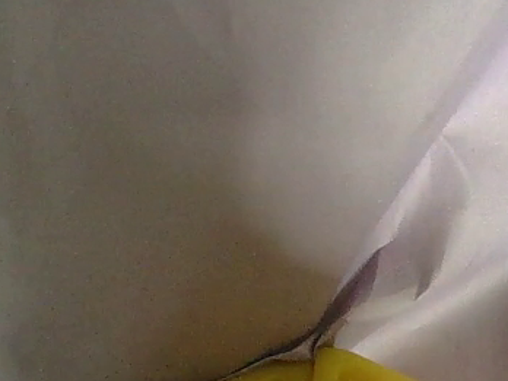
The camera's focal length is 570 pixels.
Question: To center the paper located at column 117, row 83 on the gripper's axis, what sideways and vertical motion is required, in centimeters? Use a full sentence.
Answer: For the TCP to aim directly at the paper located at column 117, row 83, the required in-plane correction is 1.9 centimetres to the left and 5.5 centimetres up.

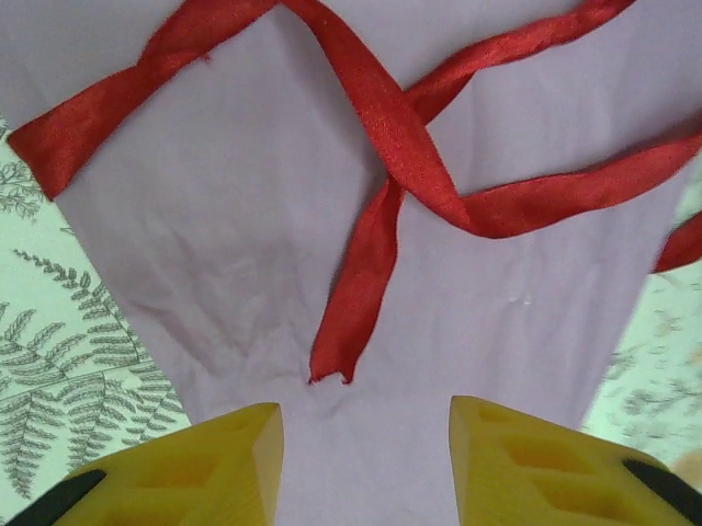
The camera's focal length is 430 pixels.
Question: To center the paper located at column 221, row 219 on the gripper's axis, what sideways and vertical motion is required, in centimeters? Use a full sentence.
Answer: For the TCP to aim directly at the paper located at column 221, row 219, the required in-plane correction is 4.7 centimetres to the left and 2.3 centimetres up.

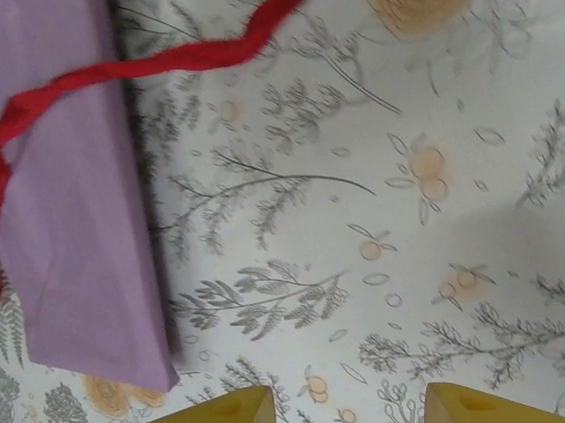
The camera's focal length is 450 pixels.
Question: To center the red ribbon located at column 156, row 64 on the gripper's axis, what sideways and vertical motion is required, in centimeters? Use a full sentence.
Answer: For the TCP to aim directly at the red ribbon located at column 156, row 64, the required in-plane correction is 8.7 centimetres to the left and 5.5 centimetres up.

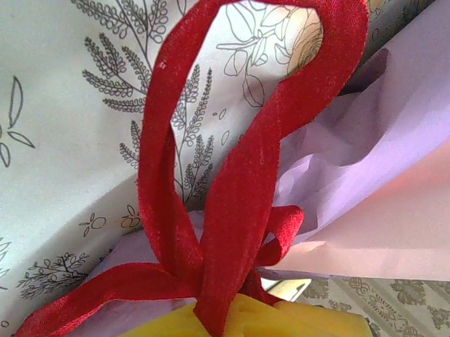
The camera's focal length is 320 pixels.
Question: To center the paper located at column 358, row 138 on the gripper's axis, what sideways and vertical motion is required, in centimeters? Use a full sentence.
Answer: For the TCP to aim directly at the paper located at column 358, row 138, the required in-plane correction is 4.7 centimetres to the right and 4.2 centimetres up.

